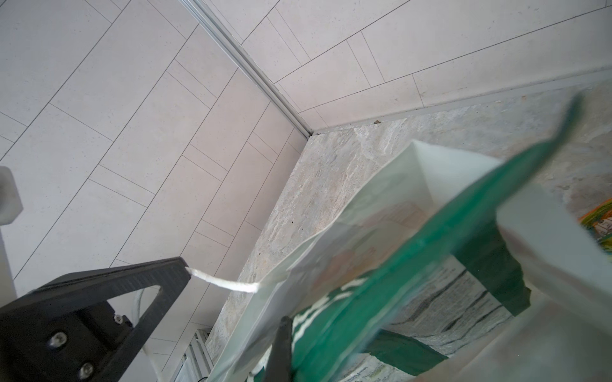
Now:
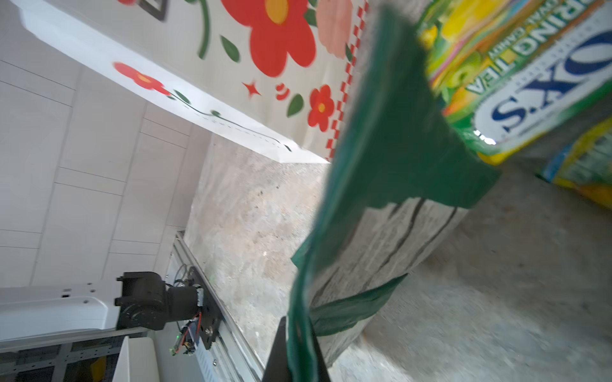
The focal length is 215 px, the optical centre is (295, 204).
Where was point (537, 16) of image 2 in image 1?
out of view
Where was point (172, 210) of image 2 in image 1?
[199, 307]
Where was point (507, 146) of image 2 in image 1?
out of view
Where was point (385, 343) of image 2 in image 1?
out of view
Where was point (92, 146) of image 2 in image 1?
[150, 240]
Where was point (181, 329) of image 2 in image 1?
out of view
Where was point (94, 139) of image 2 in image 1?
[155, 234]
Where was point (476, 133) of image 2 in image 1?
out of view
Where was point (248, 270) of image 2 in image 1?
out of view
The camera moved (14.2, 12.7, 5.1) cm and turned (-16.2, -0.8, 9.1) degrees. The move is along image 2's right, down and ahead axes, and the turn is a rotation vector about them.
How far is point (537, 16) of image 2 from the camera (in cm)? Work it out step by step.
In image 1: out of view, so can't triangulate
Depth by eye ~ 13.4 cm
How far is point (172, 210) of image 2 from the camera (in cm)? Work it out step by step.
In image 1: (199, 307)
Lens distortion: small, but non-square pixels can throw off triangulation
Depth by eye ~ 70.6 cm
